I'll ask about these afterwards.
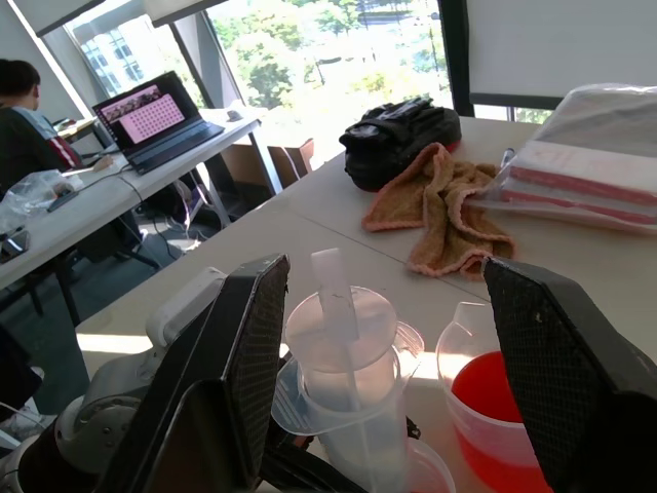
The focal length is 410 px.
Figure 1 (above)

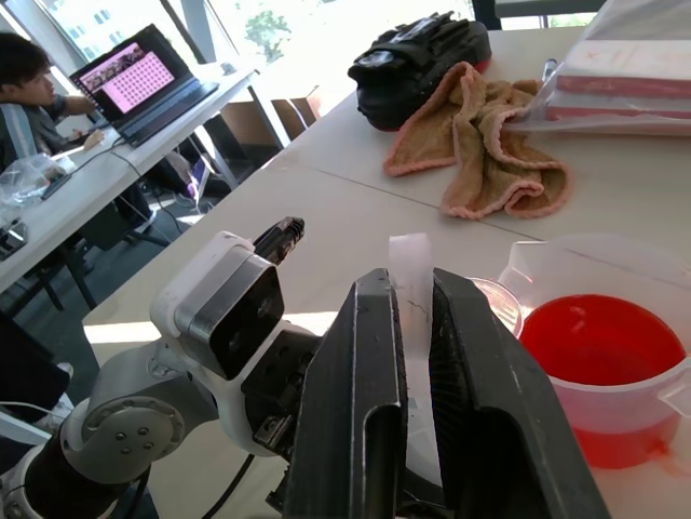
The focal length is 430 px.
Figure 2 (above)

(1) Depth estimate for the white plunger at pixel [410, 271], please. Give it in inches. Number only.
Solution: 3.4
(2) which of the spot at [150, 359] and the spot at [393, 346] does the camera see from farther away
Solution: spot at [150, 359]
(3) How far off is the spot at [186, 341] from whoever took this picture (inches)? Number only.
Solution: 6.2
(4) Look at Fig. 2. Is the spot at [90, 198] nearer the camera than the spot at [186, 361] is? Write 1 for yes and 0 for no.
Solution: 0
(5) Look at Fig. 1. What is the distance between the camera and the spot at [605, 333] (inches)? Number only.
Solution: 2.5
